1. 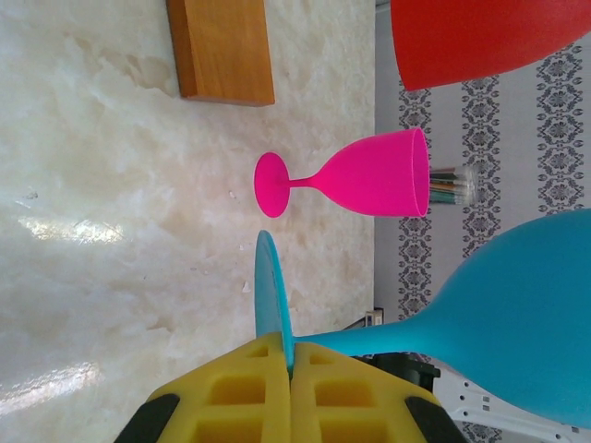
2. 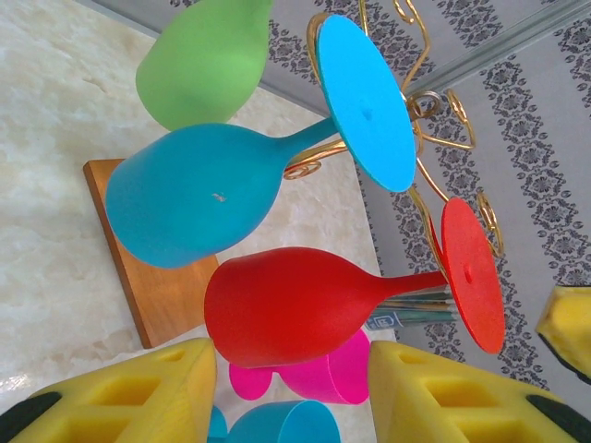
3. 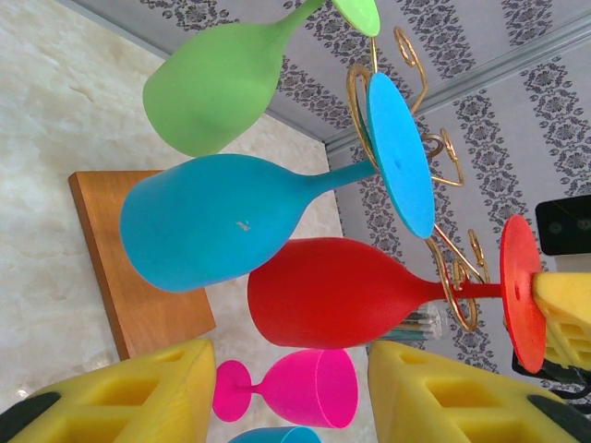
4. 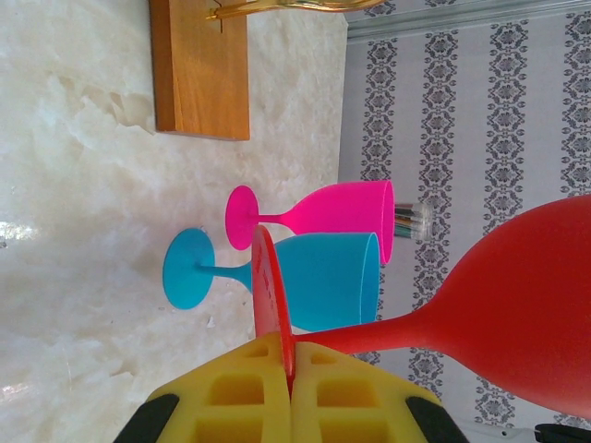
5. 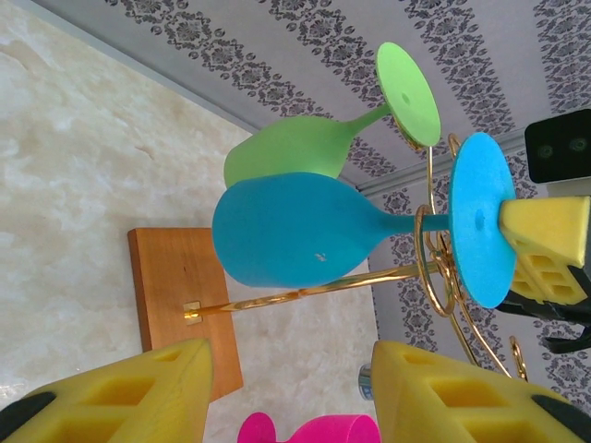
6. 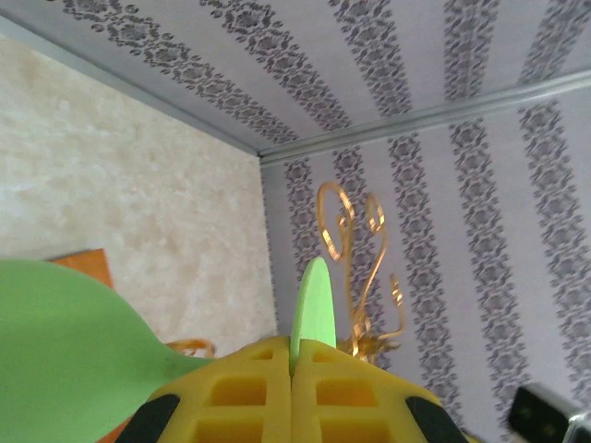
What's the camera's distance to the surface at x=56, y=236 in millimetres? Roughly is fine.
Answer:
about 397 mm
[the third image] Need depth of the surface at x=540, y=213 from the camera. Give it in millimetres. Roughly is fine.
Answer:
about 270 mm
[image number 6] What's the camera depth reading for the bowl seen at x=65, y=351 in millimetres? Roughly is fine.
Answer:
about 114 mm
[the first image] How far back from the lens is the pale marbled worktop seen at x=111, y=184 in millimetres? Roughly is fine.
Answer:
about 244 mm
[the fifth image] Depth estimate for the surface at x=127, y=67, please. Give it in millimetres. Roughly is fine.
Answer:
about 474 mm
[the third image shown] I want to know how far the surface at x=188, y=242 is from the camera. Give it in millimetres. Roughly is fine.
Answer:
about 195 mm
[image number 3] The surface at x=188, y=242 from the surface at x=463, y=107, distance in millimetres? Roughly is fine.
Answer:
about 798 mm
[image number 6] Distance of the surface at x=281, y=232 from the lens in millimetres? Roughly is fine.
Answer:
about 944 mm
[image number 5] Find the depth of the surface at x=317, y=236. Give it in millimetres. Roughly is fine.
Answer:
about 208 mm
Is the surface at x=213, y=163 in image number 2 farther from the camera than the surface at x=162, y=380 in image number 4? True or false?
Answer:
false
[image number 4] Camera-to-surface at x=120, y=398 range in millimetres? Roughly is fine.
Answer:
about 266 mm
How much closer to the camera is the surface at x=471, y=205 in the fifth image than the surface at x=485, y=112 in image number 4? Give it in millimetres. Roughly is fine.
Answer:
629 mm
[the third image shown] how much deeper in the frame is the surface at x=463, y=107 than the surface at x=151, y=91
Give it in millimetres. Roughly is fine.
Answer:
about 529 mm
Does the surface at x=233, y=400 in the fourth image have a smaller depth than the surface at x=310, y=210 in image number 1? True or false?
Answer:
true
